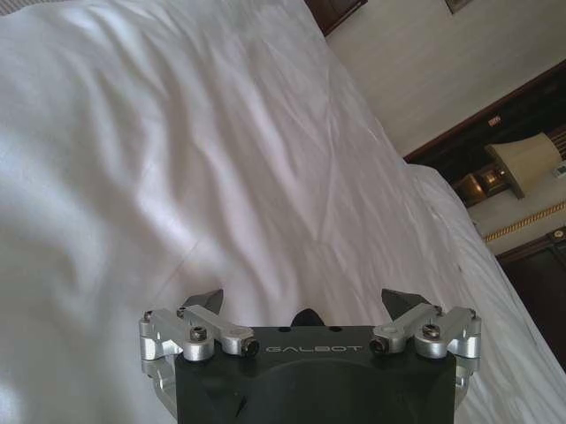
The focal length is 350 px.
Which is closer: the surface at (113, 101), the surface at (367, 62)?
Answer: the surface at (113, 101)
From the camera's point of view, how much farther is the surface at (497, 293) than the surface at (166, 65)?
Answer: 83.5 centimeters
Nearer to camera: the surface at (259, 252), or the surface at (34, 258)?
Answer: the surface at (34, 258)
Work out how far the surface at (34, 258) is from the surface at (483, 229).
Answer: 279.5 centimeters
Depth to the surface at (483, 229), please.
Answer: 248.6 centimeters
